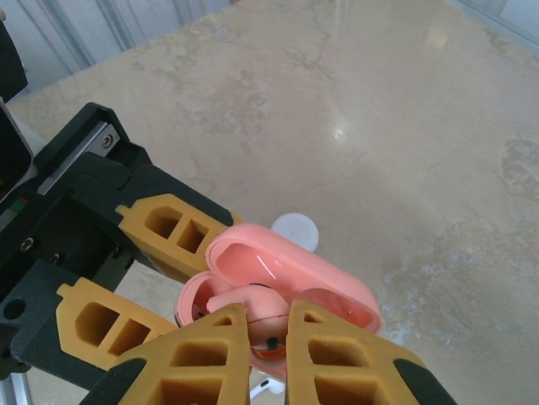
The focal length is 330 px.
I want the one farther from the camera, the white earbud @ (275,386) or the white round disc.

white round disc

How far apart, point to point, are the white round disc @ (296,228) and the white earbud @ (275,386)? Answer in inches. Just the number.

5.6

